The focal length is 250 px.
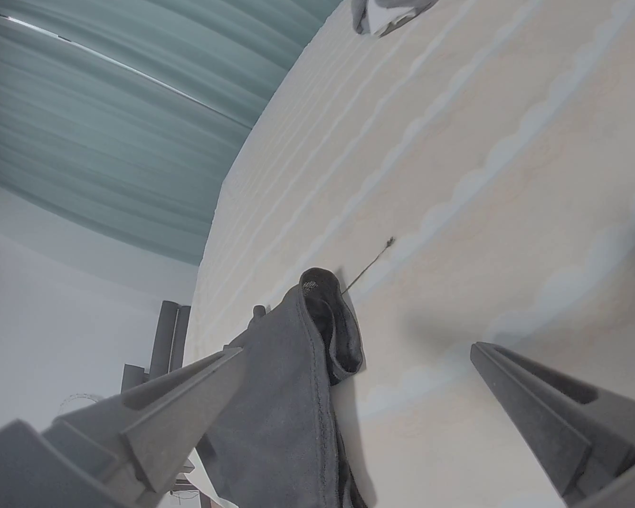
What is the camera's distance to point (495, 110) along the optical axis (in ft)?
0.364

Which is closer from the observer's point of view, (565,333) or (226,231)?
(565,333)

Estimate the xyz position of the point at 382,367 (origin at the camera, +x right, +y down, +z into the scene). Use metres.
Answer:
(0.038, 0.071, 0.143)

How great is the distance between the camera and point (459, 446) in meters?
0.089

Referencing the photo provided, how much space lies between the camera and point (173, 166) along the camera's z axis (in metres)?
1.605

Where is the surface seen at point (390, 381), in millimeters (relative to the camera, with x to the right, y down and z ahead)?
(41, 76, 134)

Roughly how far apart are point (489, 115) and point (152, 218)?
2.410 m

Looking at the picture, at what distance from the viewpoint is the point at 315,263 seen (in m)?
0.240

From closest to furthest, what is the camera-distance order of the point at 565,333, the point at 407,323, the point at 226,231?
the point at 565,333 < the point at 407,323 < the point at 226,231

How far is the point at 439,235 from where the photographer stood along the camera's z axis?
13.2 cm

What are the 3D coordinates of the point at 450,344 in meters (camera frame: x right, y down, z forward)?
(0.065, 0.047, 0.110)

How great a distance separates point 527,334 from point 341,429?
0.438ft

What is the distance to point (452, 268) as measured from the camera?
12.0 centimetres

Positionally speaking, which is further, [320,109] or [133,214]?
[133,214]

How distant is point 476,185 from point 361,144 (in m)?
0.142

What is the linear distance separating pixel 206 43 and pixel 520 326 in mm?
1683

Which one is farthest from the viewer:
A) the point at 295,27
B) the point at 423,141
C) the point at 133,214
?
the point at 133,214

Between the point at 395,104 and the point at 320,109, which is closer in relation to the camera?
the point at 395,104

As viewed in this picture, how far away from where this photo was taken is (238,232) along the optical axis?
0.569 m

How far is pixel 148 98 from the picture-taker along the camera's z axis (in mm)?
1209

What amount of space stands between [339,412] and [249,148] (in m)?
1.067

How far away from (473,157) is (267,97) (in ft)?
5.112

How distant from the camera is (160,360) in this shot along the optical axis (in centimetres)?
185.8
